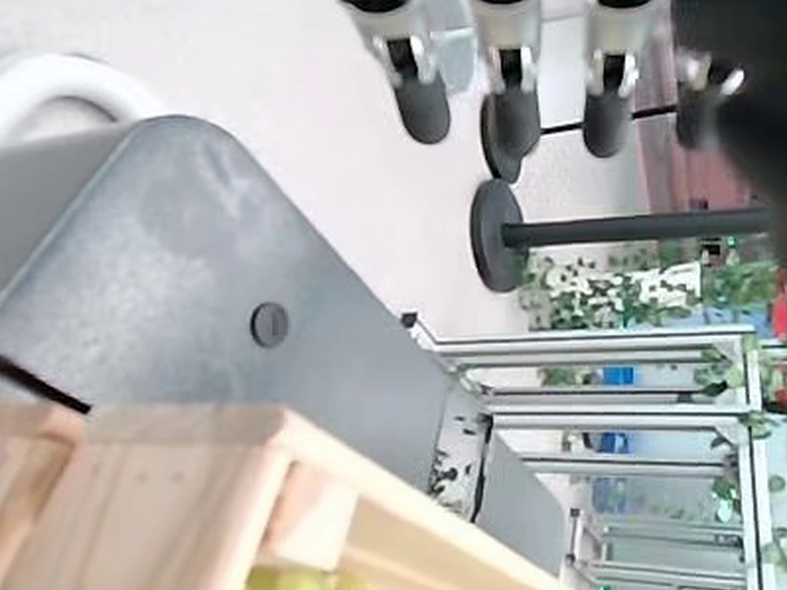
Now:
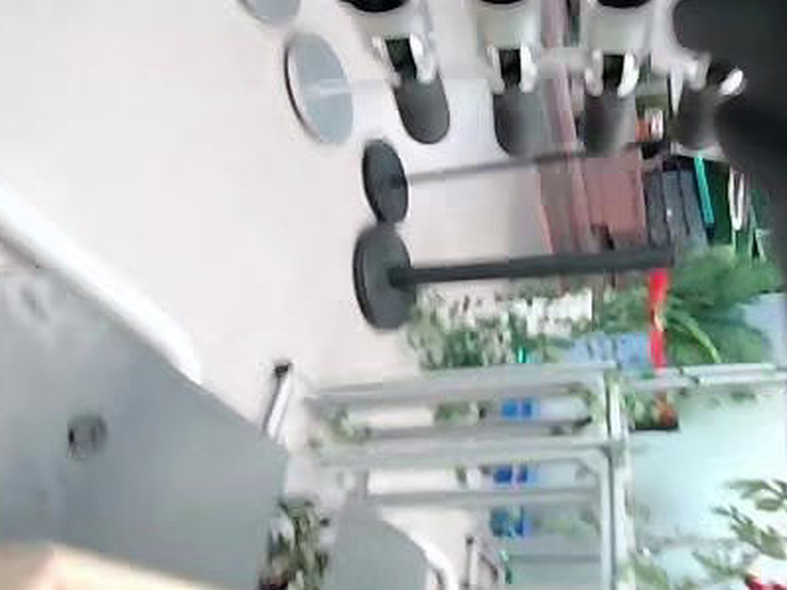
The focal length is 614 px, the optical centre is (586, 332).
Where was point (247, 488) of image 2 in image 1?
[416, 410]
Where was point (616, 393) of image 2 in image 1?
[754, 359]
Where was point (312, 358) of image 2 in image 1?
[433, 312]
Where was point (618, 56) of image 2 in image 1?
on the gripper
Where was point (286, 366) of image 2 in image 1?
[414, 313]
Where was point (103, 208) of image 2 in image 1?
[250, 142]
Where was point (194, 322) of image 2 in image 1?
hidden
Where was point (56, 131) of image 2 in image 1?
[208, 60]
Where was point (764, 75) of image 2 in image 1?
on the gripper
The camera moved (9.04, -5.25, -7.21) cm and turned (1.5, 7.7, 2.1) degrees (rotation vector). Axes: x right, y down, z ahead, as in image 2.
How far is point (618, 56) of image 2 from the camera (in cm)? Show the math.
Match in image 1: it moves with the camera, so can't triangulate
Depth by eye ≈ 14.6 cm
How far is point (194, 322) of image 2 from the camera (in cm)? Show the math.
Match in image 1: hidden, so can't triangulate
Depth by eye ≈ 106.7 cm
